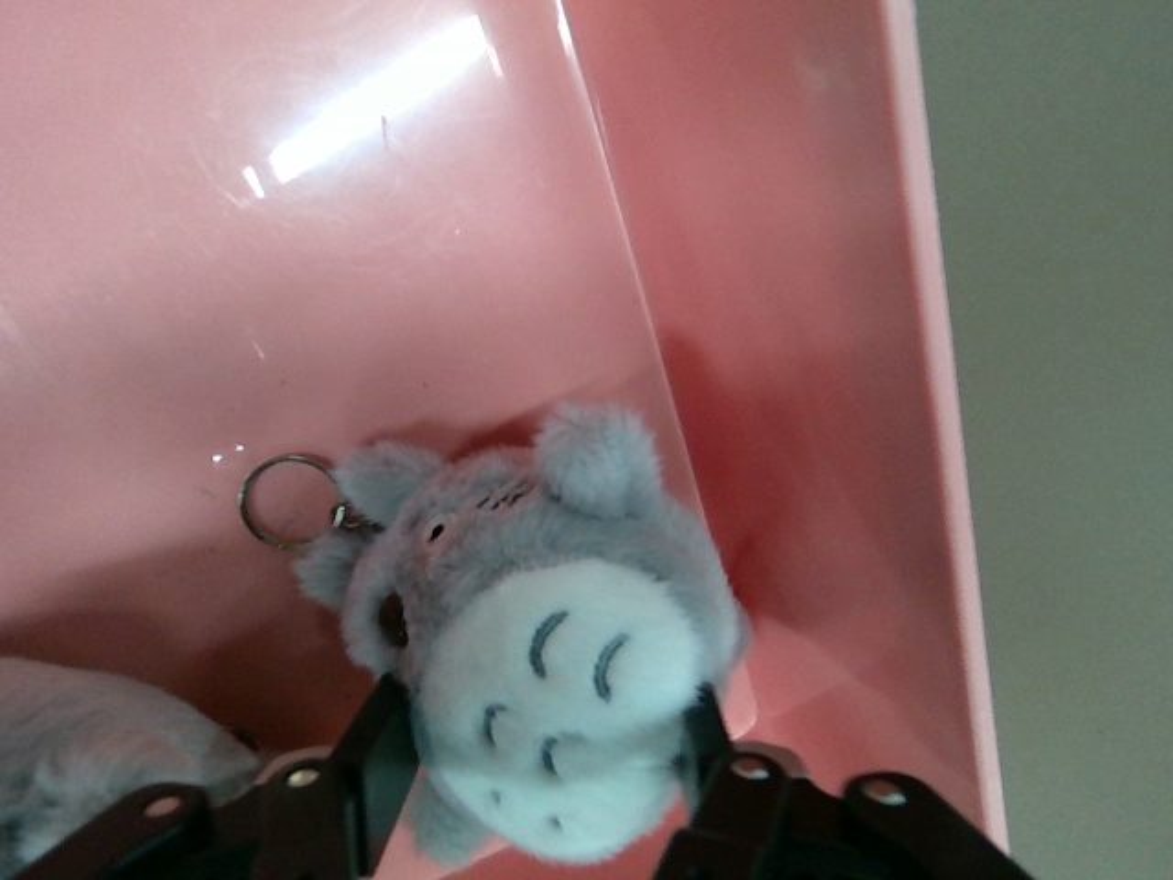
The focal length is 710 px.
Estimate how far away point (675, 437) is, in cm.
19.6
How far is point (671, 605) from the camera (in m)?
0.13
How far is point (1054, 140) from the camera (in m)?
0.20
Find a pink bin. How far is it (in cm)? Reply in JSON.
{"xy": [319, 228], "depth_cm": 16.1}
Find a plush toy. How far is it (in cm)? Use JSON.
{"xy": [552, 613], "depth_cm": 12.7}
